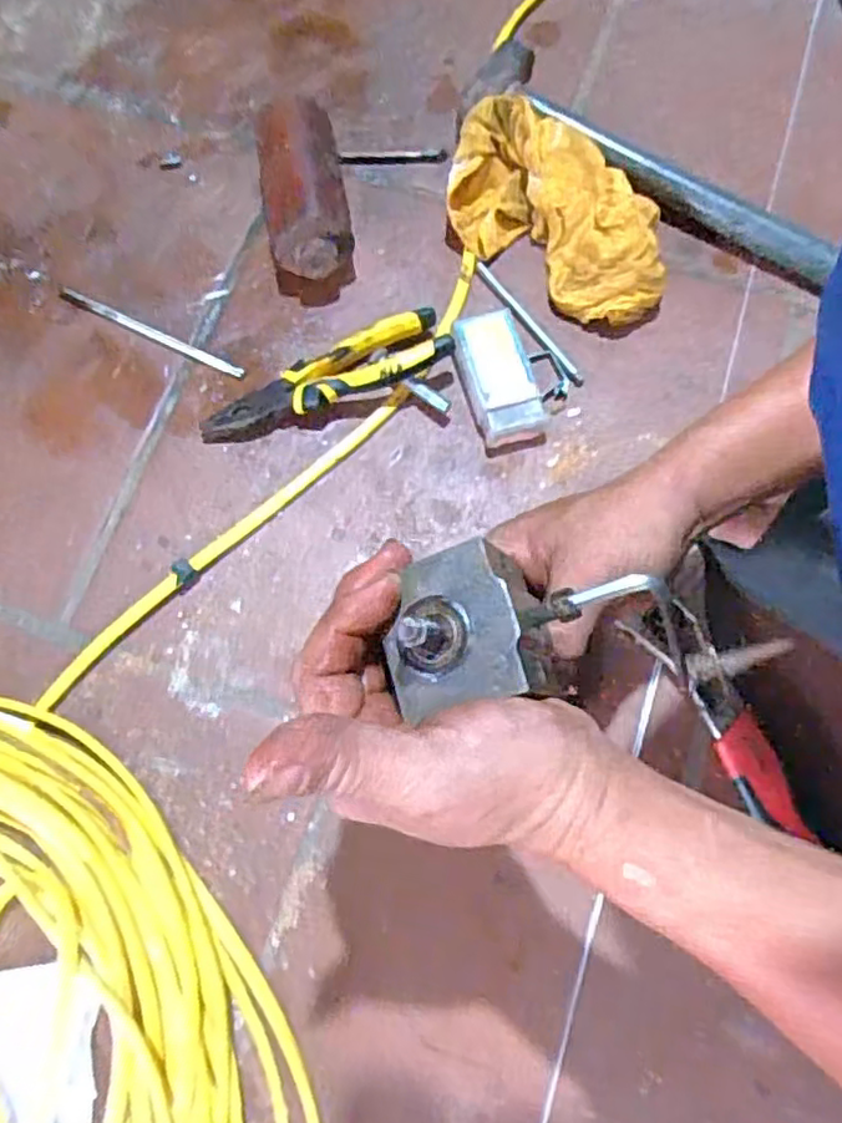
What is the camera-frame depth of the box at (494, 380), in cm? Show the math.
Opposite edges: (477, 315), (519, 443)
Physical size parallel to the image plane ≈ 9.3 cm
Size in pixels = √((519 − 477)² + (443 − 315)²) = 135 px
Focal length ≈ 780 px
Depth = focal length × physical size ÷ size in pixels = 780 × 9.3 ÷ 135 = 53.7 cm
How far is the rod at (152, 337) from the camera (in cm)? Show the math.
Opposite edges: (59, 290), (243, 377)
Physical size parallel to the image plane ≈ 14.4 cm
Size in pixels = √((243 − 59)² + (377 − 290)²) = 204 px
Depth = focal length × physical size ÷ size in pixels = 780 × 14.4 ÷ 204 = 55.1 cm
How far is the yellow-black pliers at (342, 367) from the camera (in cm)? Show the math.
Opposite edges: (208, 417), (449, 353)
Physical size parallel to the image plane ≈ 17.0 cm
Size in pixels = √((449 − 208)² + (417 − 353)²) = 249 px
Depth = focal length × physical size ÷ size in pixels = 780 × 17.0 ÷ 249 = 53.3 cm
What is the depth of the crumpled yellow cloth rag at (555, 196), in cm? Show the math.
Opposite edges: (455, 149), (664, 286)
Physical size parallel to the image plane ≈ 18.3 cm
Size in pixels = √((664 − 455)² + (286 − 149)²) = 250 px
Depth = focal length × physical size ÷ size in pixels = 780 × 18.3 ÷ 250 = 57.1 cm
